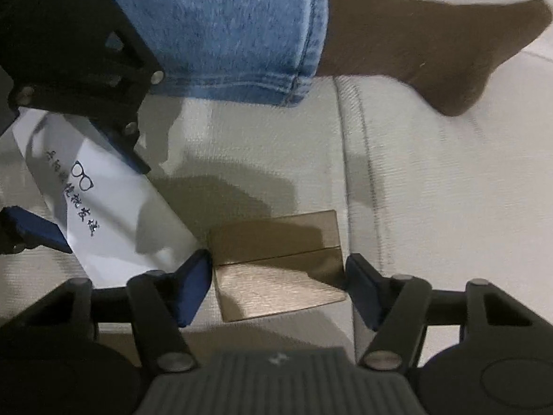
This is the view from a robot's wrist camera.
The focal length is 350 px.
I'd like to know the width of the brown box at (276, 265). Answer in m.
Something like 0.048 meters.
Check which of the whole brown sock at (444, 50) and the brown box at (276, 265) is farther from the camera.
That's the whole brown sock.
